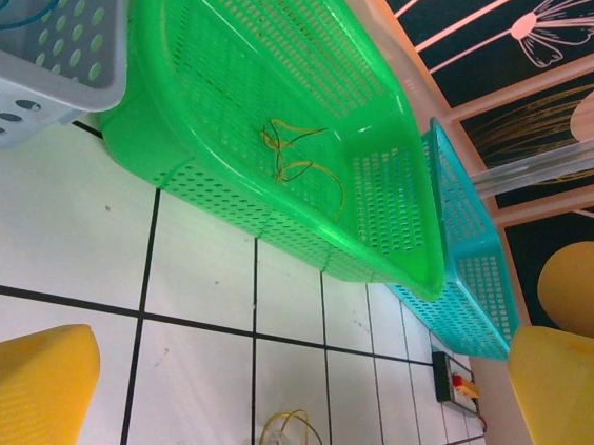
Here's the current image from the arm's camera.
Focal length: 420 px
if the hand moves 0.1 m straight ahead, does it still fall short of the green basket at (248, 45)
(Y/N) Y
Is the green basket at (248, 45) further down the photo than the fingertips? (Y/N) N
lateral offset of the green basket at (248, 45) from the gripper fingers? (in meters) left 0.051 m
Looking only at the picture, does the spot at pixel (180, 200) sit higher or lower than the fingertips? higher
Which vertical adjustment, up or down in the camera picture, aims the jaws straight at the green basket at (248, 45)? up
